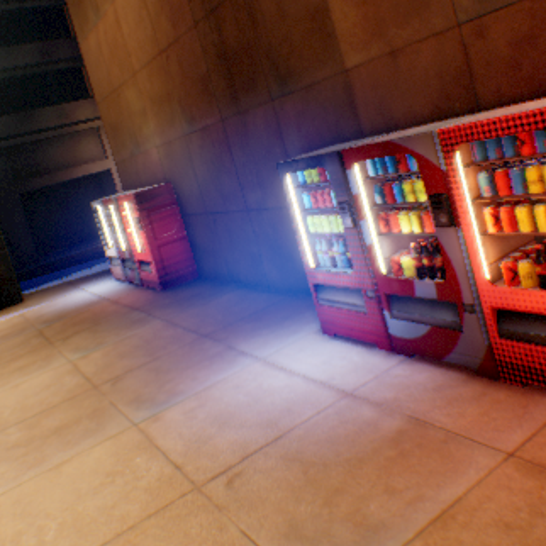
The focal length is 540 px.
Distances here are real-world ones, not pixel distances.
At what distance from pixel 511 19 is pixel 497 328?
2.40m

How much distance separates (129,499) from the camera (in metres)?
4.33

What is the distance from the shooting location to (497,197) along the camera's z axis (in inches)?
160

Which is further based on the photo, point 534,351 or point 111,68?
point 111,68

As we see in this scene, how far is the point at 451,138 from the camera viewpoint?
3976mm

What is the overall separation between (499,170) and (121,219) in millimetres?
8989

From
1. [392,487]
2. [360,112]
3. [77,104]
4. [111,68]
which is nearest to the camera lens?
[392,487]

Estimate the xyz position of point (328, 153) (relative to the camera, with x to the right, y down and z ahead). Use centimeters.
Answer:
(52, -119, 517)

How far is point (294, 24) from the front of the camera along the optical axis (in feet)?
20.0

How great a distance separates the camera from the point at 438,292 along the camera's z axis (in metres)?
4.70

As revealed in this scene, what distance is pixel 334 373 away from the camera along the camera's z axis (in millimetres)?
5403

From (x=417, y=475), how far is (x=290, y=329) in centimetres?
325

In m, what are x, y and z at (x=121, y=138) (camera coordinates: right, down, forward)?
(-3.61, -3.24, 12.34)

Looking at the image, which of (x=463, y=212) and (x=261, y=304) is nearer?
(x=463, y=212)

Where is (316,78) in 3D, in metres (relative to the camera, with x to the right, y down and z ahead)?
(0.50, -2.31, 6.14)

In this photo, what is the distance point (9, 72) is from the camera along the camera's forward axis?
22784 millimetres

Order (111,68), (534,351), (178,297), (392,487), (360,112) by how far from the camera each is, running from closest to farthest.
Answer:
(392,487) → (534,351) → (360,112) → (178,297) → (111,68)

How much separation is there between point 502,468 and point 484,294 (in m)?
1.28

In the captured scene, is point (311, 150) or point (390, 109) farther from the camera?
point (311, 150)

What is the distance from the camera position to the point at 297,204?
6.09 meters

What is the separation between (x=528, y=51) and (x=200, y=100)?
5599mm

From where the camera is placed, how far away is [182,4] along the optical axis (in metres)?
7.96

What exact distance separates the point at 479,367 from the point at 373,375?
0.93 metres
